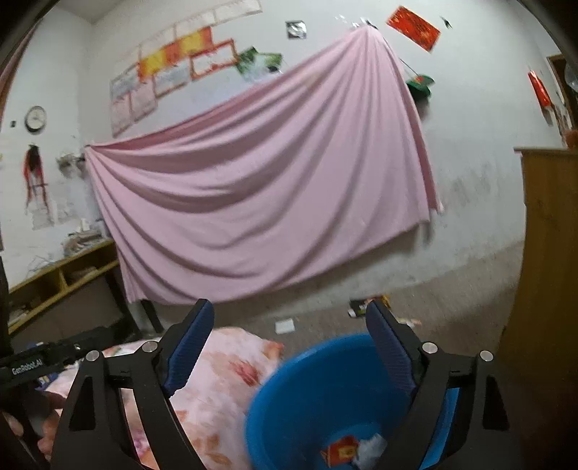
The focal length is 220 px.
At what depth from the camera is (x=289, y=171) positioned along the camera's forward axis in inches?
39.22

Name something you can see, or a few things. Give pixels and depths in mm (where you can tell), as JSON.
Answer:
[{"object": "blue plastic bucket", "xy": [311, 391], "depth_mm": 313}, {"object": "red packet", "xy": [341, 452]}, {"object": "wooden cabinet", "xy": [546, 289]}, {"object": "pink sheet", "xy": [260, 203], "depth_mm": 1034}]

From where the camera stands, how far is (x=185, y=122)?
936 mm

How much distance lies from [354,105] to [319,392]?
1101mm

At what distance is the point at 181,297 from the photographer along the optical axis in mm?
1103

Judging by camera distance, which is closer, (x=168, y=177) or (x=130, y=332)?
(x=168, y=177)

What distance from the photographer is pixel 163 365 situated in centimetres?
6.2

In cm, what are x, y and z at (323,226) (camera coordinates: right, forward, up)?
(16.6, 100.5, 6.8)

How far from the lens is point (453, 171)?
3.123 feet

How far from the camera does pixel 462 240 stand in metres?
1.049

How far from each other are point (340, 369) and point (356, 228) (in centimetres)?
76.9

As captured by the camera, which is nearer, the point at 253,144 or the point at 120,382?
the point at 120,382

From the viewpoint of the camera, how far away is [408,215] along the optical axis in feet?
3.155

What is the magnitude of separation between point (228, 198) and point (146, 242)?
536mm

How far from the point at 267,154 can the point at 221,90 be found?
18.57 inches

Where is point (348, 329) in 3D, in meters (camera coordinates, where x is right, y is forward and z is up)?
(0.296, 0.979, -0.426)

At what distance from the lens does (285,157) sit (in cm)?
97.3
